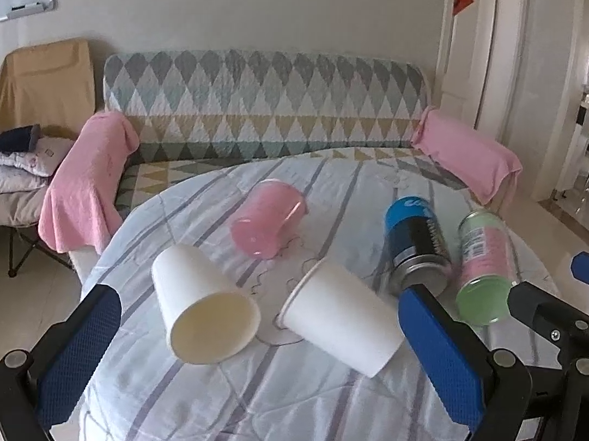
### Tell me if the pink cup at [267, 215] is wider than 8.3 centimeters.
no

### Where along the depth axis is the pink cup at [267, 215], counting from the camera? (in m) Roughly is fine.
about 0.33 meters

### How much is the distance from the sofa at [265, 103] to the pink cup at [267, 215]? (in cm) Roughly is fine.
about 113 centimeters

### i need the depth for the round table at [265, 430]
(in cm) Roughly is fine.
about 19 centimeters

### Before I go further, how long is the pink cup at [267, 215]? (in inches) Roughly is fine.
about 4 inches

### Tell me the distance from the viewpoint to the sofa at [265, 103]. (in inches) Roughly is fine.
about 55 inches

